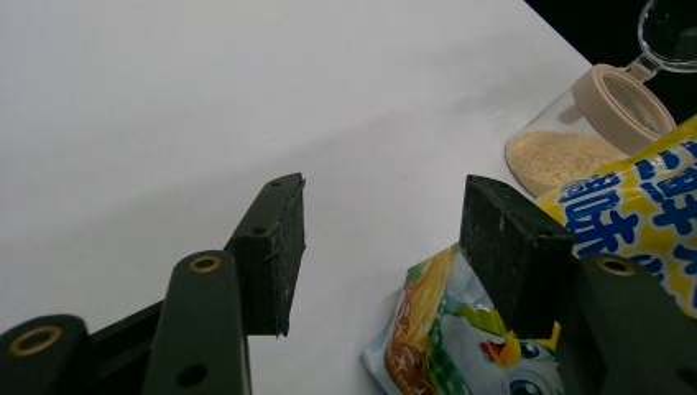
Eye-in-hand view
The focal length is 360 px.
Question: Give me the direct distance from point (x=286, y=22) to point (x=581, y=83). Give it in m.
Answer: 0.239 metres

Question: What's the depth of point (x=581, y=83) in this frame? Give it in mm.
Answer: 264 millimetres

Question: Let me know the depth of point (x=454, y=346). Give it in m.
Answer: 0.141 metres

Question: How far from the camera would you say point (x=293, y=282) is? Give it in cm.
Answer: 9.2 centimetres

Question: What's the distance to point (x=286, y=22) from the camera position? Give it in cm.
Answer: 30.5 centimetres

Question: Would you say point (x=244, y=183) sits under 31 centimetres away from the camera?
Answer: yes

